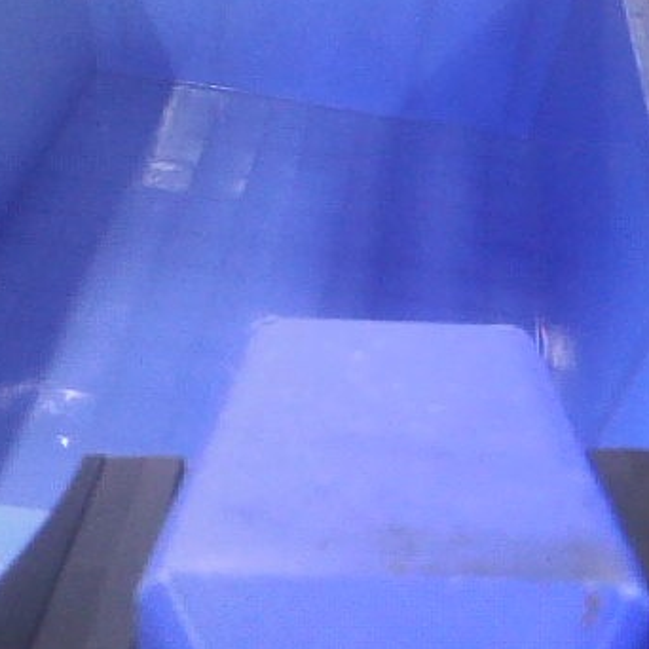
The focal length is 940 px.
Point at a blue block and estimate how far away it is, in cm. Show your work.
Location: (391, 566)
Endpoints: (164, 533), (617, 533)
Size in pixels = 617 − 164 = 453 px
Physical size ≈ 3.6 cm
Distance = focal length × physical size ÷ size in pixels = 940 × 3.6 ÷ 453 = 7.5 cm
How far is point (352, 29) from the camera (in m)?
0.634
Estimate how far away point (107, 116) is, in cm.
62.2
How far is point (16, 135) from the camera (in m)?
0.533
